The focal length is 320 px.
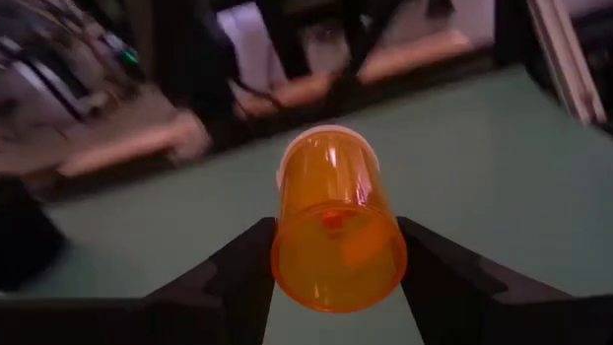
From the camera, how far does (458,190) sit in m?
0.268

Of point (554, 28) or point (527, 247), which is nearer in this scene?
point (527, 247)

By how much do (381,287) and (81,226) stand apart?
462mm

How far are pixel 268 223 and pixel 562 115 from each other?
0.324 meters

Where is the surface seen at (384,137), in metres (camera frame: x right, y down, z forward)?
(0.086, -0.038, 0.352)

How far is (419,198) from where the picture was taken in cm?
27.5

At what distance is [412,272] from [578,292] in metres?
0.166

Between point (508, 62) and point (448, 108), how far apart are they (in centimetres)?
8.5

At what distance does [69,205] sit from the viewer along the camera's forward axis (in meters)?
0.478

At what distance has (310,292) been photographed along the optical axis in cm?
9.2

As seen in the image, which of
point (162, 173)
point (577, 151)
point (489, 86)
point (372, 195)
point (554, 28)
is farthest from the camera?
point (162, 173)

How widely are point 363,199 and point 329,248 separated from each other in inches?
0.66

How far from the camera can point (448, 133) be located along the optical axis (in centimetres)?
32.6

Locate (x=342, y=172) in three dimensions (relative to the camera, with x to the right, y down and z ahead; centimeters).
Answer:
(1.1, 0.0, 10.0)

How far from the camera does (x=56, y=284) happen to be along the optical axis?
13.59 inches

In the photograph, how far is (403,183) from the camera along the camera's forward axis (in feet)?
0.962

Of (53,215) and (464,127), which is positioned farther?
(53,215)

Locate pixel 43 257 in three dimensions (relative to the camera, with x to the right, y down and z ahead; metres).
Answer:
(-0.307, 0.100, 0.367)

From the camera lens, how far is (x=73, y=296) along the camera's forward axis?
322 mm

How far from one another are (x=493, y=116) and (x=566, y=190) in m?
0.113

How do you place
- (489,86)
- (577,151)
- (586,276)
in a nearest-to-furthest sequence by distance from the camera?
1. (586,276)
2. (577,151)
3. (489,86)

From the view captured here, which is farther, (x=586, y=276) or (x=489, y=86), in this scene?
(x=489, y=86)

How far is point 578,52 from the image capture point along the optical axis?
302 mm
